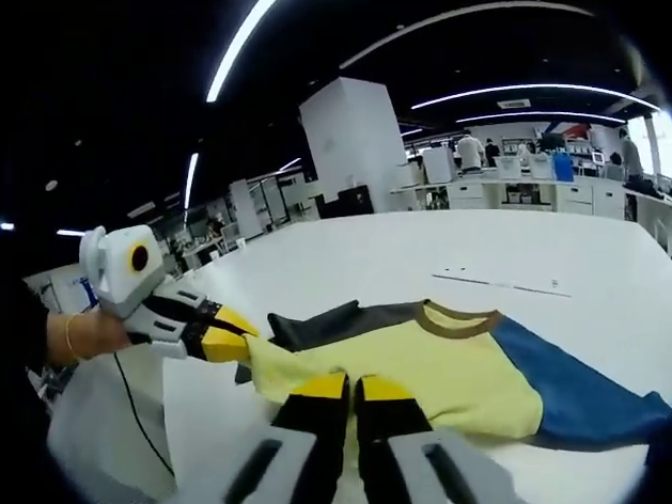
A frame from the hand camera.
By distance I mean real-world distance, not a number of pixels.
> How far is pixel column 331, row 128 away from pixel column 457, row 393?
3.22 meters
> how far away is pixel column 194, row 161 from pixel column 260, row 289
4.71 meters
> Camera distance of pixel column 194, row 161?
3.83 meters
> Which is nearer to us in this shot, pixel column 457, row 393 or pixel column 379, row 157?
Pixel column 457, row 393
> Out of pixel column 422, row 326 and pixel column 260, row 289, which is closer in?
Pixel column 422, row 326
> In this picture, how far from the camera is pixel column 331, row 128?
2.79 meters
